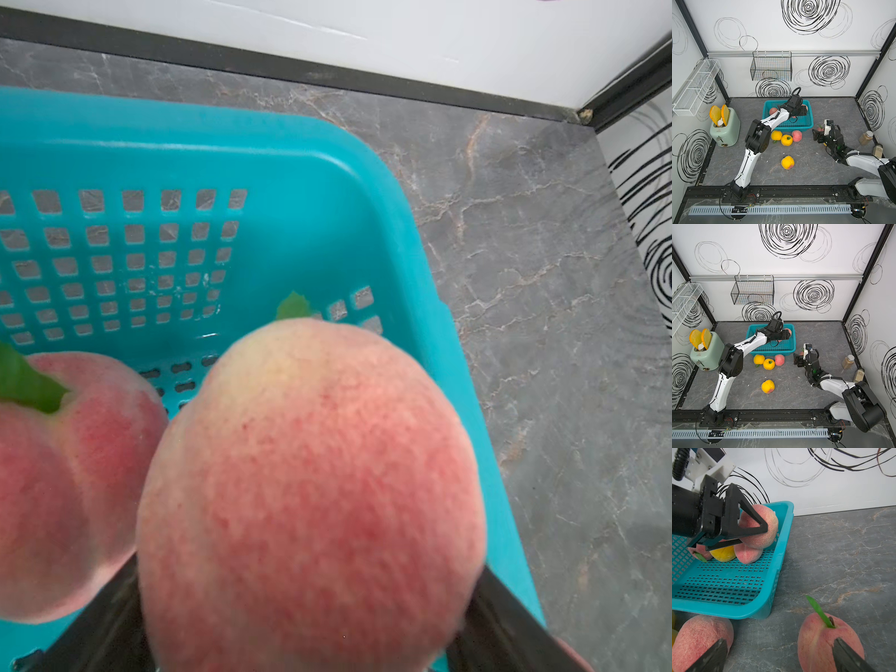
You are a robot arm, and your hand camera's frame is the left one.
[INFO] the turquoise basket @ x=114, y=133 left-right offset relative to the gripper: 4.5cm to the left
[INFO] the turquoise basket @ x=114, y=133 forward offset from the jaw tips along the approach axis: 4.2cm
